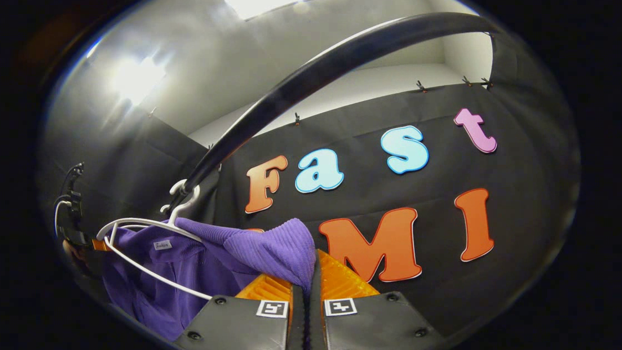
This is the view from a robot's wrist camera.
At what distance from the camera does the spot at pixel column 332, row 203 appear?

about 29.1 inches

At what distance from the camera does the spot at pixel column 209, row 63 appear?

about 53.0 inches

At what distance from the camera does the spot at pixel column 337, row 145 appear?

about 34.2 inches

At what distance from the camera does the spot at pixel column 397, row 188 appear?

about 25.1 inches

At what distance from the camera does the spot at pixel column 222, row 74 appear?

about 61.2 inches

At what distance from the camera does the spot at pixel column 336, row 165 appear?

about 32.1 inches

